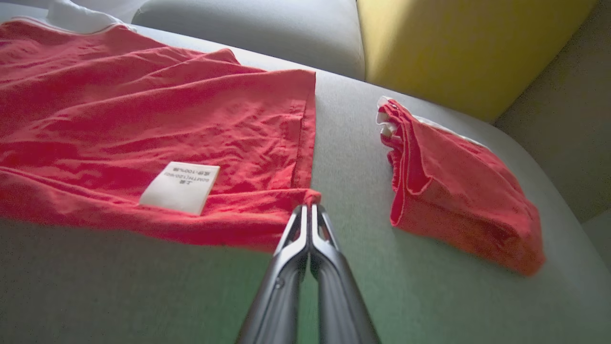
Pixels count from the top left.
Question: What's the distance to the red cloth near x=461, y=204 from the camera position in mm?
Answer: 187 mm

Question: The white care label near x=177, y=191: how wide in mm?
Answer: 43 mm

Question: How far away does the white care label near x=177, y=191 sit from the point where this was shot in mm?
Answer: 171 mm

